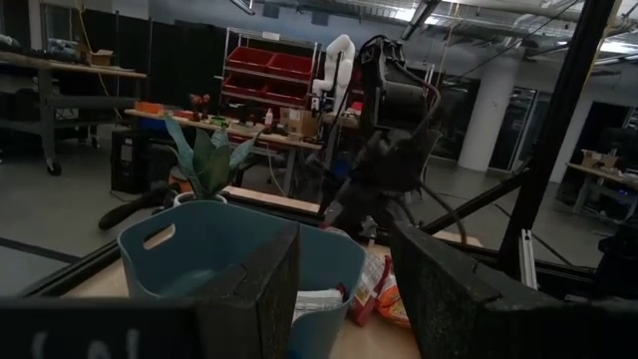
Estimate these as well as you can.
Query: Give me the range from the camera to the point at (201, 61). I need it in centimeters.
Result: approx. 352 cm
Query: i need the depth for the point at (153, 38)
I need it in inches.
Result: approx. 140 in
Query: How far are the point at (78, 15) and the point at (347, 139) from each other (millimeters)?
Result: approx. 3518 mm
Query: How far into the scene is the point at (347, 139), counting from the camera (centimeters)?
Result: approx. 266 cm
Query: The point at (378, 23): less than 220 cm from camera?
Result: no
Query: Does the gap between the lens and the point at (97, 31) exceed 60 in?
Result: yes
